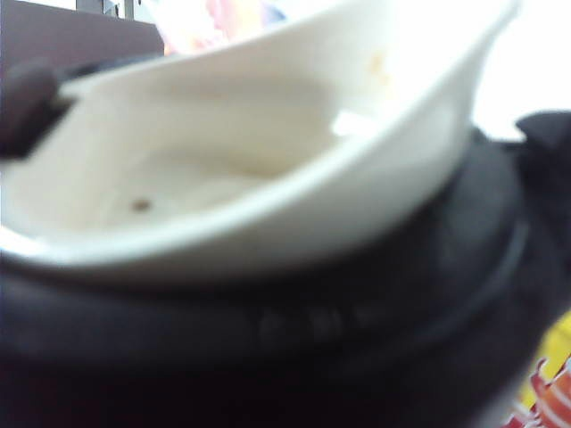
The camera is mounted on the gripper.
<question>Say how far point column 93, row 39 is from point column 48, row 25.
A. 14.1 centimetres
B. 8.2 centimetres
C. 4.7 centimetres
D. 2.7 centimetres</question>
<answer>C</answer>
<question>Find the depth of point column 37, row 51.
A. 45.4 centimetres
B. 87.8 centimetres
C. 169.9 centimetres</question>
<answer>A</answer>
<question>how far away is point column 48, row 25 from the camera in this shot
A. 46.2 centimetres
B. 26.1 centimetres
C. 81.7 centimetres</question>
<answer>A</answer>
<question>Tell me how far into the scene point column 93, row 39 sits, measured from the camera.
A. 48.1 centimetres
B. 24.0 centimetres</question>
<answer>A</answer>
